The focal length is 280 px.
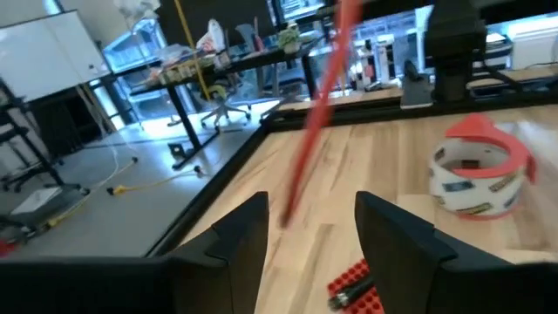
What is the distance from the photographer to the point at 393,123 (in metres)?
0.52

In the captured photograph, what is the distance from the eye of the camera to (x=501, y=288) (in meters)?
0.04

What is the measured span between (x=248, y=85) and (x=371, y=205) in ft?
11.13

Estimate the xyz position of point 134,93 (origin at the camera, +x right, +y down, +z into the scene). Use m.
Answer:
(-1.288, -0.578, 2.458)

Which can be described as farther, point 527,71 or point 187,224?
point 527,71

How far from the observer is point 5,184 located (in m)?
3.27

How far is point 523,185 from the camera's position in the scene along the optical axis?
307 millimetres

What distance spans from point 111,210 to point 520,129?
2.64 metres

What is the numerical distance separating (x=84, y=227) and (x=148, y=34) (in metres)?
2.53

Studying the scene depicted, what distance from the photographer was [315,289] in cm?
26.7

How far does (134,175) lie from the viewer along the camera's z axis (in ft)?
9.35

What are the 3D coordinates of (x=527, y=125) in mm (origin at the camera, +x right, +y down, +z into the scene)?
(354, -50, 401)

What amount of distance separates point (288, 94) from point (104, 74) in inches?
112.98

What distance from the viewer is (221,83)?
3.17 metres

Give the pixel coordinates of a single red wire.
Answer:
(307,144)

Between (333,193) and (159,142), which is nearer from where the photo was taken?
(333,193)

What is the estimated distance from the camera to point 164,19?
338.0 cm

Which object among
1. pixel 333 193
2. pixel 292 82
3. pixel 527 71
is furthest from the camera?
pixel 292 82
